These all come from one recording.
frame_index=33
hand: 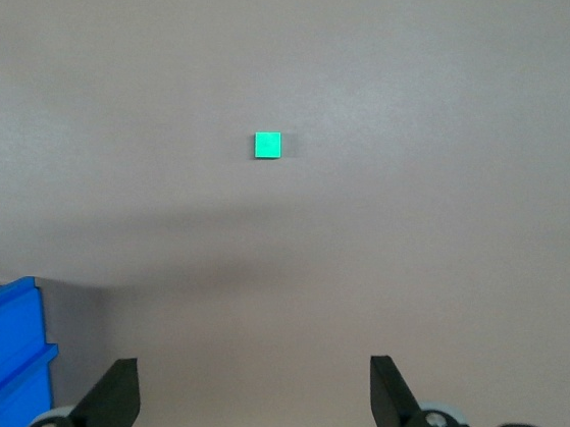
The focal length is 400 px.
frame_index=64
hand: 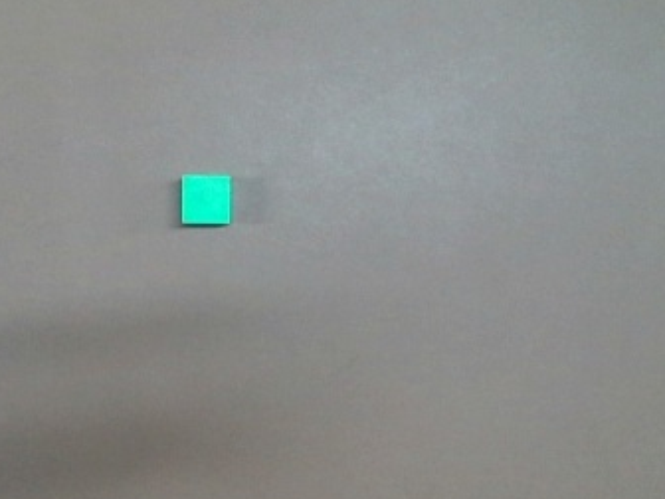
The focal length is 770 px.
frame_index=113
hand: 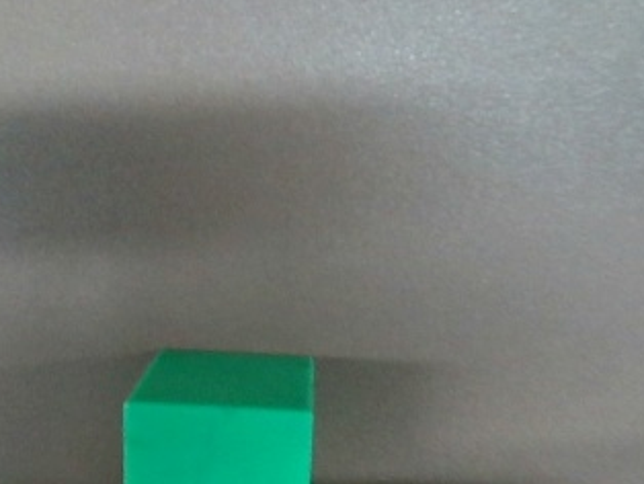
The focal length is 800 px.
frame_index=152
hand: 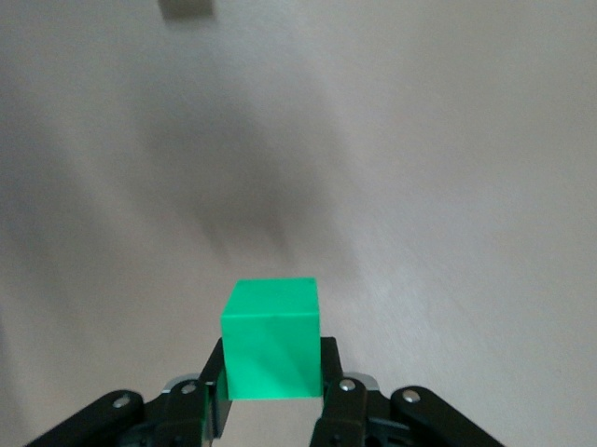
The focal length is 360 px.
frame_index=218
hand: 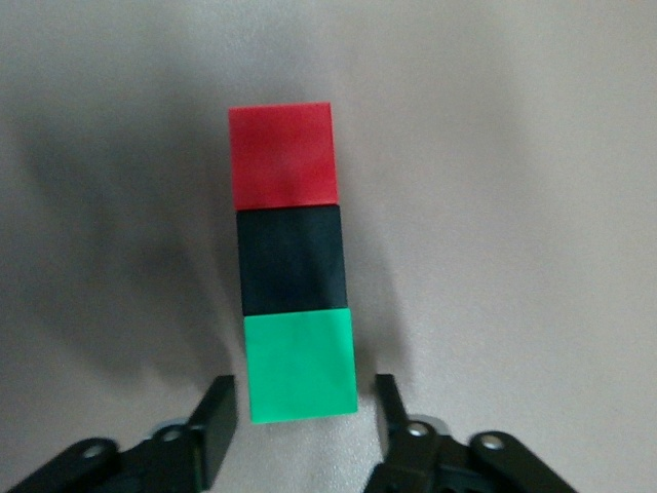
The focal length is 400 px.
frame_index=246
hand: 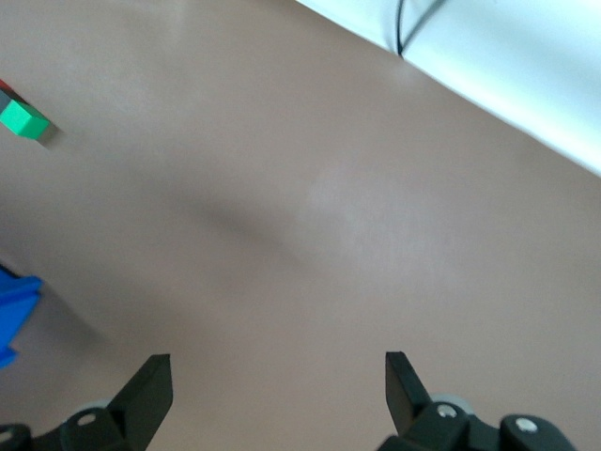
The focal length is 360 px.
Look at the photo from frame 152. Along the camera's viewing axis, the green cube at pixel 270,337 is thirteen centimetres out.
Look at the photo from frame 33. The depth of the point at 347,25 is fifty-six centimetres.
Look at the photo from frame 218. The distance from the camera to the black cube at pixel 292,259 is thirteen centimetres.
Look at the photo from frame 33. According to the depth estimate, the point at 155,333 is sixty-four centimetres from the camera.
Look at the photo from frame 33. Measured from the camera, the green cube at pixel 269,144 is fifty-six centimetres away.
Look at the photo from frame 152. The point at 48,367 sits twenty-seven centimetres from the camera.
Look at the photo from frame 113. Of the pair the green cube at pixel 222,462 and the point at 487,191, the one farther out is the point at 487,191.
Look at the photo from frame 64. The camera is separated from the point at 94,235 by fifty-eight centimetres.
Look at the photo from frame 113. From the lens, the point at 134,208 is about seventeen centimetres away.
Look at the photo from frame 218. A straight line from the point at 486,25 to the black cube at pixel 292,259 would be fourteen centimetres long.
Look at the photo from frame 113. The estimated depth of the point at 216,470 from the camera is fifteen centimetres.
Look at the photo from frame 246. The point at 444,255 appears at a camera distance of fifty-two centimetres.
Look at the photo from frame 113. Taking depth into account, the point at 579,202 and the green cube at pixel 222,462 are nine centimetres apart.
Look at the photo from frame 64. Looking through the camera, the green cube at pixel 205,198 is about fifty-six centimetres away.
